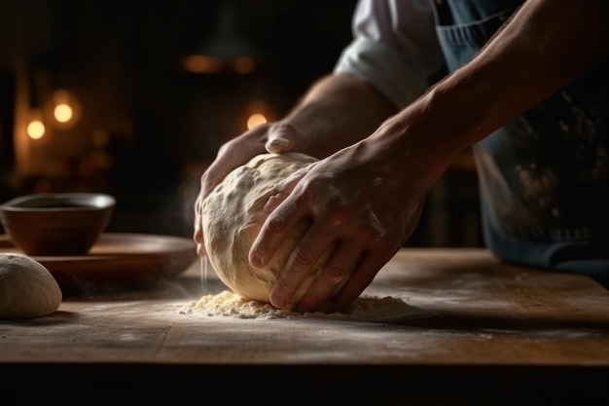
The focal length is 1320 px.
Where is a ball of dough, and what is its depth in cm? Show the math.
Position in the image: (246, 221)
Edge pixels: (242, 295), (260, 155)
Apparent size = √((260 − 242)² + (295 − 155)²) = 141 px
Physical size ≈ 17.0 cm
Depth = focal length × physical size ÷ apparent size = 1320 × 17.0 ÷ 141 = 159.1 cm
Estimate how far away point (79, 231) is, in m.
1.774
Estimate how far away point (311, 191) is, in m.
1.491
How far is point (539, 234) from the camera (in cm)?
192.2
